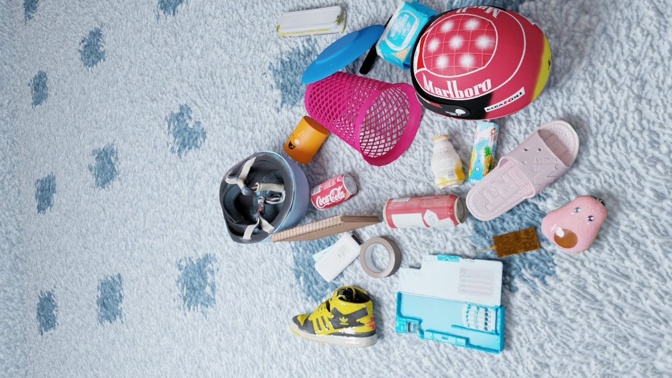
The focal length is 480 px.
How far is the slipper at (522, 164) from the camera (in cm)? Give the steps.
Opposite edges: (471, 214), (575, 130)
Real size parallel to the image plane ≈ 24.6 cm
Size in the image = √((575 − 471)² + (214 − 130)²) = 134 px
Depth = focal length × real size ÷ size in the image = 480 × 24.6 ÷ 134 = 88.1 cm
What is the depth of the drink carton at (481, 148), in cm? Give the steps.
Opposite edges: (485, 121), (476, 183)
Real size parallel to the image plane ≈ 12.6 cm
Size in the image = √((485 − 476)² + (183 − 121)²) = 63 px
Depth = focal length × real size ÷ size in the image = 480 × 12.6 ÷ 63 = 96.0 cm
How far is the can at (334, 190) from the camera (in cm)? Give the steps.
Opposite edges: (311, 202), (355, 181)
Real size parallel to the image plane ≈ 11.6 cm
Size in the image = √((355 − 311)² + (202 − 181)²) = 49 px
Depth = focal length × real size ÷ size in the image = 480 × 11.6 ÷ 49 = 113.6 cm
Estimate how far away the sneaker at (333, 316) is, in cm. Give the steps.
Opposite edges: (290, 323), (375, 323)
Real size parallel to the image plane ≈ 20.1 cm
Size in the image = 375 − 290 = 85 px
Depth = focal length × real size ÷ size in the image = 480 × 20.1 ÷ 85 = 113.5 cm
